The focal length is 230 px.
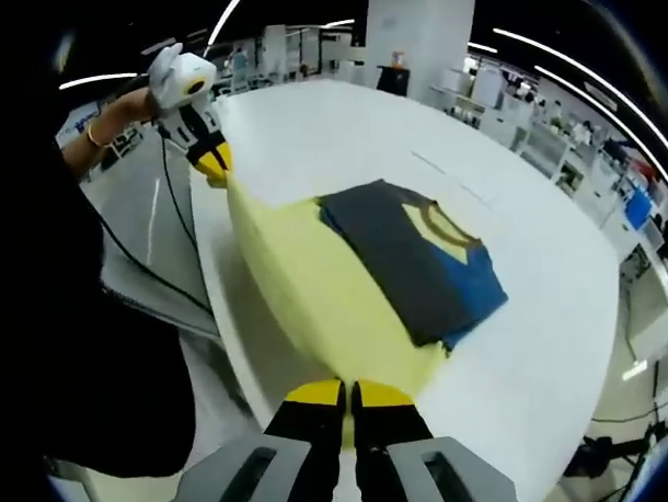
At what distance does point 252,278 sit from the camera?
1.017 feet

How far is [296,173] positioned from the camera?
48.9 centimetres

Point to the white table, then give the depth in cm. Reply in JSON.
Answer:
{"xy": [529, 363], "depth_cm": 21.1}

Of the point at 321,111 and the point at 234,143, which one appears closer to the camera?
the point at 234,143

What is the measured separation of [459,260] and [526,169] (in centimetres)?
71.4

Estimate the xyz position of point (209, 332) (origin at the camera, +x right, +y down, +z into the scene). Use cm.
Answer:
(-16.6, 10.4, 26.3)

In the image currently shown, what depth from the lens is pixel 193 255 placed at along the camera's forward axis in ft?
1.145

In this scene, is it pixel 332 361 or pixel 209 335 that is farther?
pixel 209 335

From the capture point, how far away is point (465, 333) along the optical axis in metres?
0.249

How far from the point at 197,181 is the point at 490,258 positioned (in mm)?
655

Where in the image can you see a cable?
[184, 226]

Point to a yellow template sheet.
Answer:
(298, 286)

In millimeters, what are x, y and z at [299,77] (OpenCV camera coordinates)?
(-900, -4353, 4567)

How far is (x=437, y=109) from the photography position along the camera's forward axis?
7.725 feet

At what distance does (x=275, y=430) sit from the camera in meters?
0.059

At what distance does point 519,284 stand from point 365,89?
151.6 centimetres

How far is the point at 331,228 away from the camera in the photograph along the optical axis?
35.9 centimetres

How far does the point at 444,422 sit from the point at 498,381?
9.4cm

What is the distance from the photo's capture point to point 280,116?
2.640ft

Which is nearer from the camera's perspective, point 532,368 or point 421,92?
point 532,368
